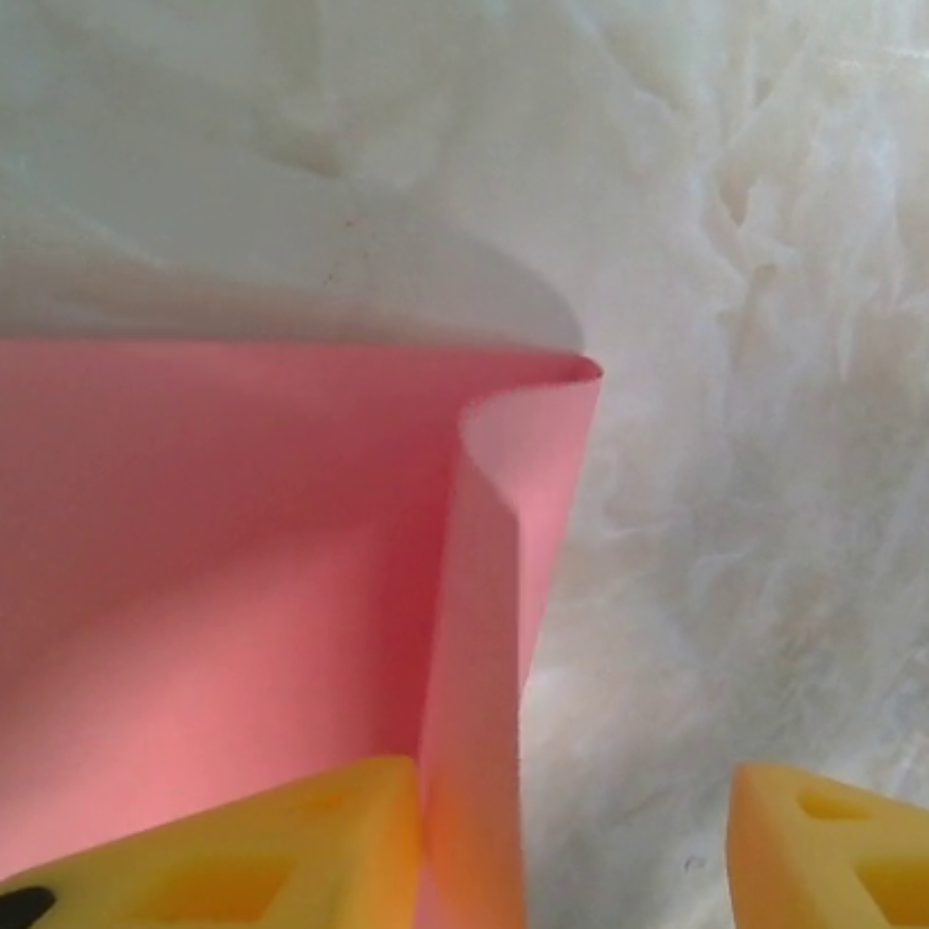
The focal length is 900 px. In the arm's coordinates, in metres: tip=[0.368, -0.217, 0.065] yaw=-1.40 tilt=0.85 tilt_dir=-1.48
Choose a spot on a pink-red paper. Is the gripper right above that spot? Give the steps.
Pink-red paper: at (178, 580)
Going straight down, the gripper lands at: (309, 607)
Error right in the picture ≈ -0.016 m
Error up in the picture ≈ 0.013 m
Picture right, in the arm's axes = (cos(yaw), sin(yaw)) = (cos(-1.40), sin(-1.40)) = (0.170, -0.985)
Picture up, in the arm's axes = (-sin(yaw), cos(yaw)) = (0.985, 0.170)
Move = error right × picture right + error up × picture up = -0.016 × (0.170, -0.985) + 0.013 × (0.985, 0.170) = (0.010, 0.018) m
Goal = tip + move = (0.368, -0.217) + (0.010, 0.018) = (0.378, -0.199) m
Length of the move = √(0.010² + 0.018²) = 0.021 m
Lined up (within 0.02 m)? 0.021 ≥ 0.02, so no
